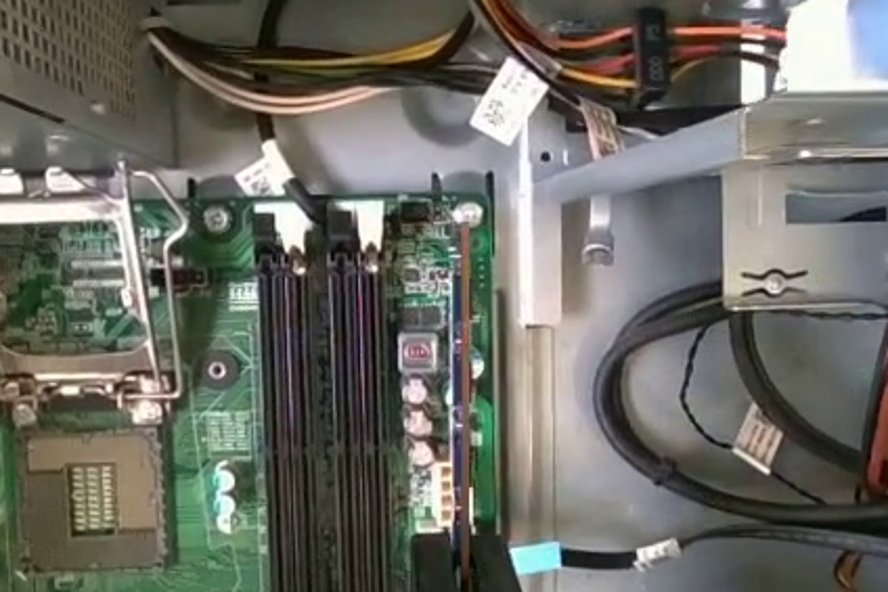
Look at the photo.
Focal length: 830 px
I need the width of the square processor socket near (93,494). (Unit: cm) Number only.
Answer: 4.0
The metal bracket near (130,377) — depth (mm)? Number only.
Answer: 232
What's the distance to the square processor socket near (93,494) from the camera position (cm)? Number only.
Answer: 23.9
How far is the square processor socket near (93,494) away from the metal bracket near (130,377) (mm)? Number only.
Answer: 38
